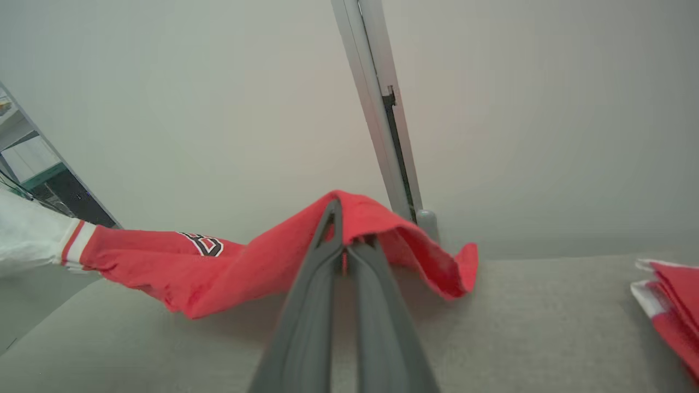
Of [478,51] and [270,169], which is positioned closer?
[478,51]

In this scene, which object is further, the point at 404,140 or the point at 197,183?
the point at 197,183

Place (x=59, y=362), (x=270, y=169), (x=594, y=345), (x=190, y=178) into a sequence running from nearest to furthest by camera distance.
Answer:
(x=594, y=345) → (x=59, y=362) → (x=270, y=169) → (x=190, y=178)

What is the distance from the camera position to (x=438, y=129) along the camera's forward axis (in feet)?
1.536

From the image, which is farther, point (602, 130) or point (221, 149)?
point (221, 149)

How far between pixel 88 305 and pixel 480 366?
0.649 metres

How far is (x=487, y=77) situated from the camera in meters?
0.407

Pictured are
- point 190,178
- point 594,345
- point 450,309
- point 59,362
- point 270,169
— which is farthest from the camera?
point 190,178

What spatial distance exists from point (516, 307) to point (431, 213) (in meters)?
0.308

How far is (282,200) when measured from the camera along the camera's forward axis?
0.637 m

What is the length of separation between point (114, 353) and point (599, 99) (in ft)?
2.564

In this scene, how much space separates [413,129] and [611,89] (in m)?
0.288

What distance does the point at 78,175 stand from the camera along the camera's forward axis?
2.664 ft

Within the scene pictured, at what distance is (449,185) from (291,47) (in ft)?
1.243

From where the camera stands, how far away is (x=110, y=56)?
55.0cm

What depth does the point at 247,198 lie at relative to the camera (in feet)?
2.178

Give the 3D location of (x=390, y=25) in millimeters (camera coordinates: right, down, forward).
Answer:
(65, -255, 405)

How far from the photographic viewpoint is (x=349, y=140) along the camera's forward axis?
1.698ft

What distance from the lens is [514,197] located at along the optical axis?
496 millimetres

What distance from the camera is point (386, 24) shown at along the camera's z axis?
40.6 centimetres

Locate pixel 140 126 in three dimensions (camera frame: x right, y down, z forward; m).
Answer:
(-0.500, -0.159, 0.637)

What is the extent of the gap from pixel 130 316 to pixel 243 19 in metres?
0.521

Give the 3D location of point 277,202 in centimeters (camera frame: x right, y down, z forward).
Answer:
(-17.0, 2.2, 64.5)
